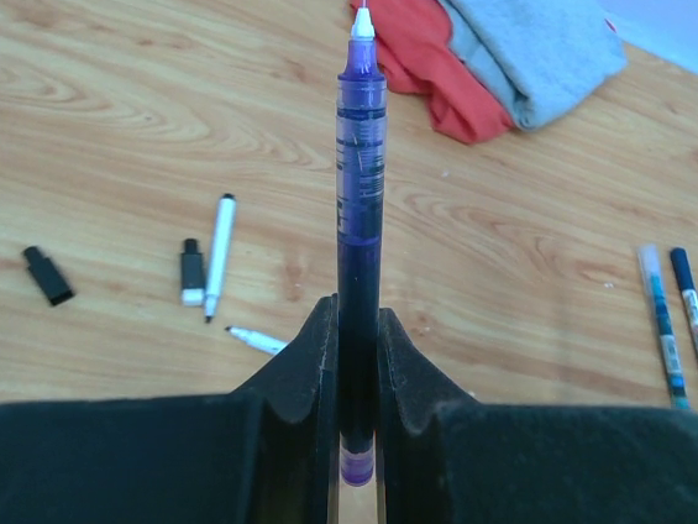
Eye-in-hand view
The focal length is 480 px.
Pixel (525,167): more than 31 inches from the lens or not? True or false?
False

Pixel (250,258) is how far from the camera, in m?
0.310 metres

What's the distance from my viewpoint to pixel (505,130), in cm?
43.1 centimetres

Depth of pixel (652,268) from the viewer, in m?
0.402 metres

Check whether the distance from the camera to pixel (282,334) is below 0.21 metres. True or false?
False

